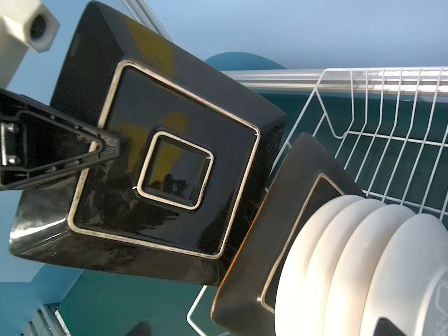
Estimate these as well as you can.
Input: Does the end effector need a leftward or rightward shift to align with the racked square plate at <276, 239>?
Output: right
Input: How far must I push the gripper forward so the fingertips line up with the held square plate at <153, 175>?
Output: 14.9 cm
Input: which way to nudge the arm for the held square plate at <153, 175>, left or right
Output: left
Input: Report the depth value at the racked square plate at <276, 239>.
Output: 23.1 cm
